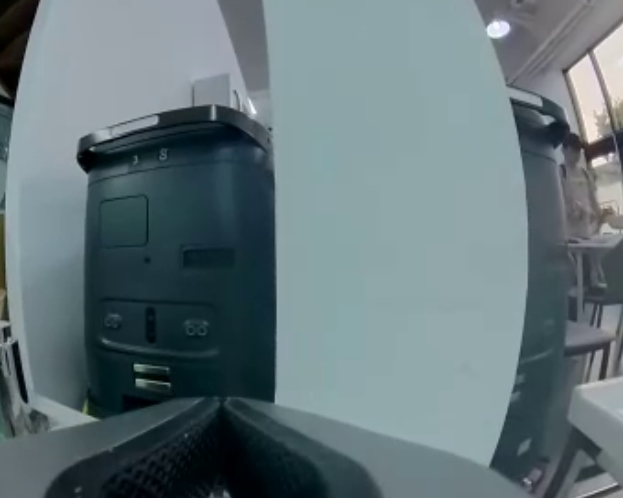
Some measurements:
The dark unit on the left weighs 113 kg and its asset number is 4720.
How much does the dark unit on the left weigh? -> The dark unit on the left weighs 113 kg.
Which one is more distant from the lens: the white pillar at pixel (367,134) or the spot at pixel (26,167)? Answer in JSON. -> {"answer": "spot at pixel (26,167)"}
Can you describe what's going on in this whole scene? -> This is an indoor room seen through a wide, distorted lens, with tall dark machine-like units on either side of a broad pale panel. On the right, a person can be seen near tables and chairs by a large window. Dark gripper parts stick up along the bottom of the view.
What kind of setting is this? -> An indoor room with seating
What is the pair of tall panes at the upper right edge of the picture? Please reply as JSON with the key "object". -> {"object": "window"}
